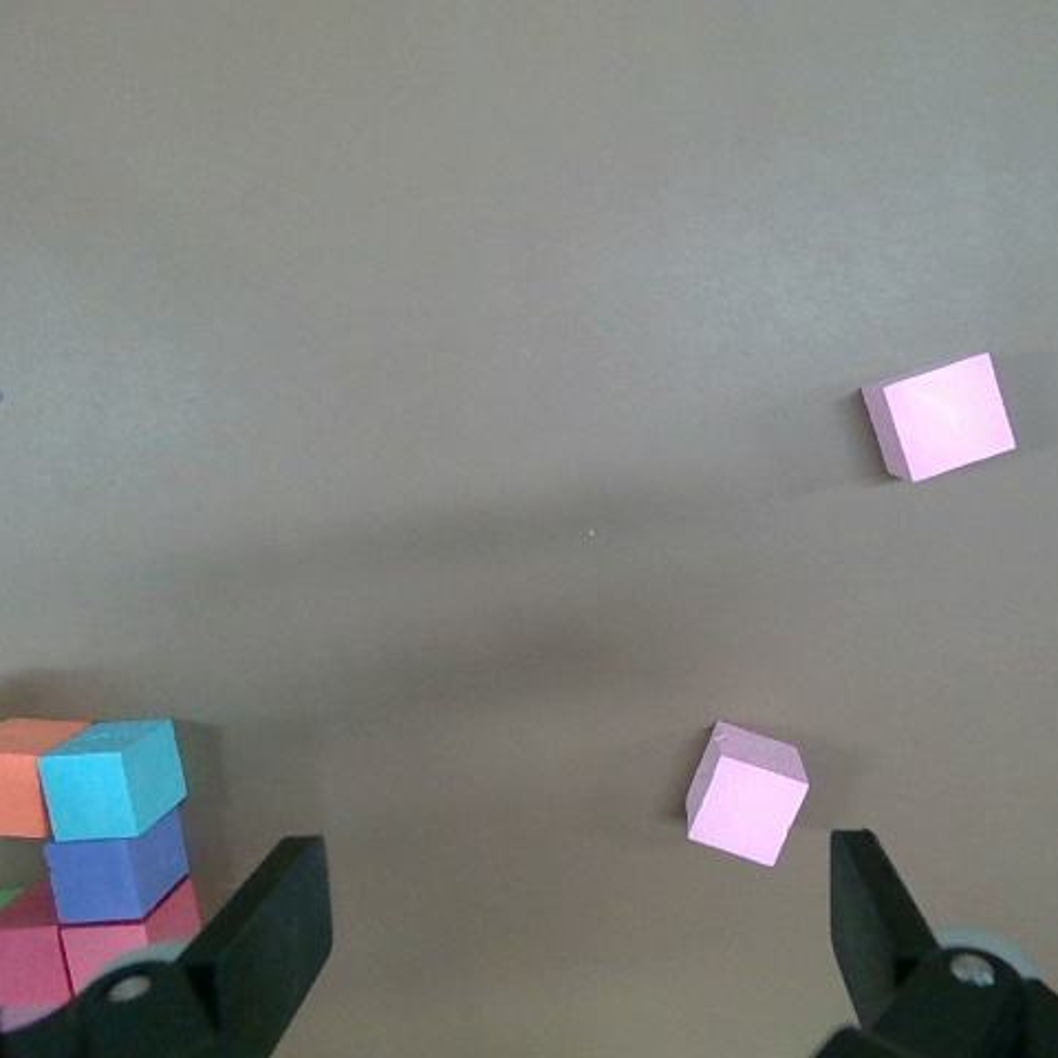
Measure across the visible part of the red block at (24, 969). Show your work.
True span ~ 7.1 cm
Opposite edges: (10, 905), (32, 1006)
Apparent span = sqrt((32 - 10)**2 + (1006 - 905)**2) = 103 px
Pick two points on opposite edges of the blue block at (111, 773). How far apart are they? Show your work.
True span ~ 8.0 cm
Opposite edges: (102, 725), (123, 835)
Apparent span = sqrt((123 - 102)**2 + (835 - 725)**2) = 112 px
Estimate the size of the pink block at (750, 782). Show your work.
True span ~ 7.7 cm
Opposite edges: (727, 850), (766, 737)
Apparent span = sqrt((766 - 727)**2 + (850 - 737)**2) = 120 px
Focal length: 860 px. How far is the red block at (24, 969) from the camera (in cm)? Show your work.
Depth = focal length * true span / apparent span = 860 * 7.1 / 103 = 59.3 cm
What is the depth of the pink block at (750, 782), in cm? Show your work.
Depth = focal length * true span / apparent span = 860 * 7.7 / 120 = 55.2 cm
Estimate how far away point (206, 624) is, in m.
0.600
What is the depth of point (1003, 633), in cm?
57.2
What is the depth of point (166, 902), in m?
0.602
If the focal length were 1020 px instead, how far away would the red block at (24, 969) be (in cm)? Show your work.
Depth = focal length * true span / apparent span = 1020 * 7.1 / 103 = 70.3 cm
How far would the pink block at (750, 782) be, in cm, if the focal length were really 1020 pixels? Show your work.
Depth = focal length * true span / apparent span = 1020 * 7.7 / 120 = 65.5 cm
